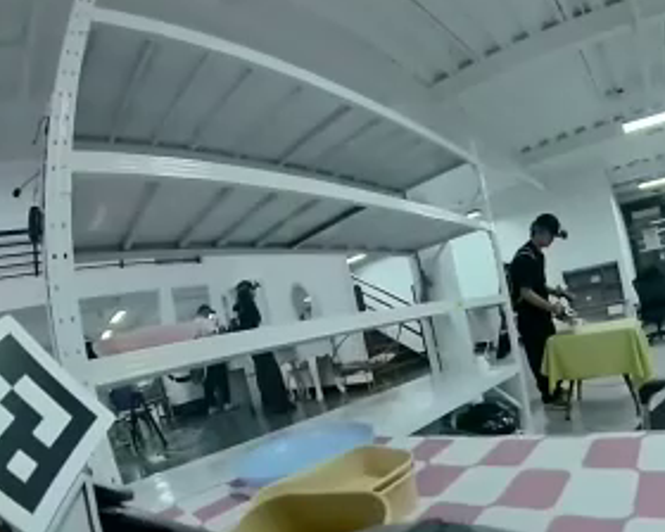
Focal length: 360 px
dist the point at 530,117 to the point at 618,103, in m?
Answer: I'd say 0.981 meters.
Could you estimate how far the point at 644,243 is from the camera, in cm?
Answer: The camera is 372.3 centimeters from the point at 644,243.
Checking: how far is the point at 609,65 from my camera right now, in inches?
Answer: Roughly 96.5 inches.
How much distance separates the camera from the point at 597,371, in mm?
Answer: It's about 1863 millimeters away.
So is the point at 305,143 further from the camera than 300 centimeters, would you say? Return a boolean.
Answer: False
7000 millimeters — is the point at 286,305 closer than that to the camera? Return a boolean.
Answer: True
